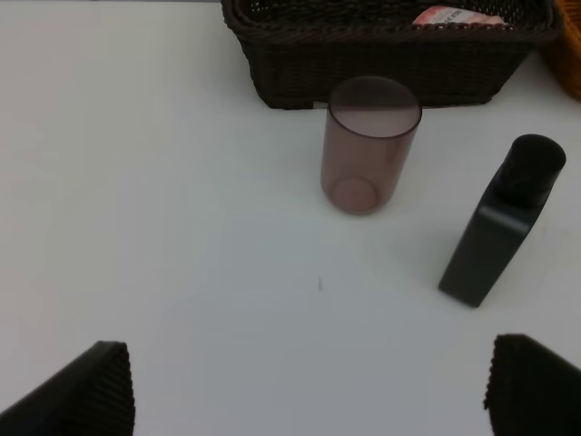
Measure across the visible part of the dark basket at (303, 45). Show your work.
Real size ≈ 24.0 cm
Opposite edges: (245, 54), (526, 54)
Size in the image = 526 − 245 = 281 px
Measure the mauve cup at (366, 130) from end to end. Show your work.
Real size ≈ 11.0 cm
Opposite edges: (338, 207), (386, 78)
Size in the image = √((386 − 338)² + (207 − 78)²) = 138 px
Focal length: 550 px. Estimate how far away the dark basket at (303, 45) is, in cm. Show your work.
Distance from the camera = focal length × real size ÷ size in the image = 550 × 24.0 ÷ 281 = 47.0 cm
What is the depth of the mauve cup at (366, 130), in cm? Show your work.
Distance from the camera = focal length × real size ÷ size in the image = 550 × 11.0 ÷ 138 = 43.8 cm
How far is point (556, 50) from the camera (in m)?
0.55
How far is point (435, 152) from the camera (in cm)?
51.1
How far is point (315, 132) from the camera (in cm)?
51.7
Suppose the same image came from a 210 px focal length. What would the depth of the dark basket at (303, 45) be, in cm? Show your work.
Distance from the camera = focal length × real size ÷ size in the image = 210 × 24.0 ÷ 281 = 17.9 cm
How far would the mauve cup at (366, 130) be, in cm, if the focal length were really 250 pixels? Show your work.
Distance from the camera = focal length × real size ÷ size in the image = 250 × 11.0 ÷ 138 = 19.9 cm
